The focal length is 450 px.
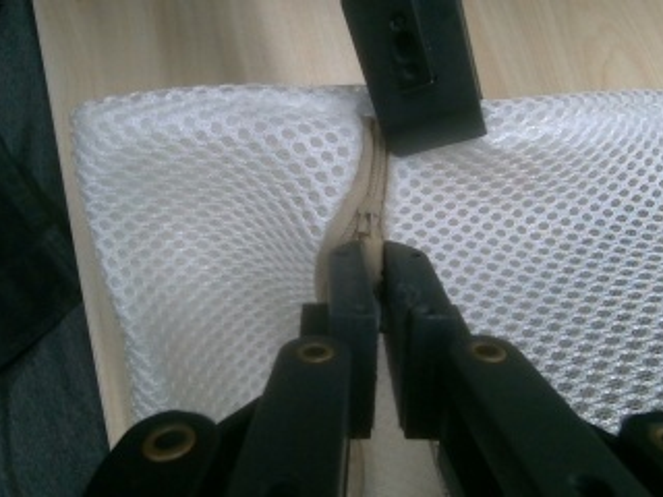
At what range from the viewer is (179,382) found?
0.386 ft

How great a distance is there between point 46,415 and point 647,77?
0.338m

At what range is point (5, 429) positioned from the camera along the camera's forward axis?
0.208 meters

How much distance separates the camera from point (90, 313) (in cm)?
15.8

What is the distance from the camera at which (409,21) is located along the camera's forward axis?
0.315ft

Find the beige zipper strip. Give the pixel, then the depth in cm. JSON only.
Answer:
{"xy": [355, 222], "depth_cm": 9.9}

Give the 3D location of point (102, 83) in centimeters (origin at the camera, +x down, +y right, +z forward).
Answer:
(-6.5, -9.0, 17.7)

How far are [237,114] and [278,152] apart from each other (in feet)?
0.039

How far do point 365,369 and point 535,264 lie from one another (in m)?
0.065

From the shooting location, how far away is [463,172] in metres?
0.105

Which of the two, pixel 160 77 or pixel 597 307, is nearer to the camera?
pixel 597 307

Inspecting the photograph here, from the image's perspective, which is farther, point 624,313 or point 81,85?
point 81,85

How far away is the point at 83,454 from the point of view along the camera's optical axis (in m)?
0.212

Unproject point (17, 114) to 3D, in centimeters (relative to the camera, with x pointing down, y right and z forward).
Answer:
(-6.9, -16.1, 22.9)

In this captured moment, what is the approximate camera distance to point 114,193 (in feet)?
0.332

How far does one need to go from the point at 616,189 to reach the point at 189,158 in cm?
11.0

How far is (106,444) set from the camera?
0.216 metres

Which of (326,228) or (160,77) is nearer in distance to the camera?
(326,228)
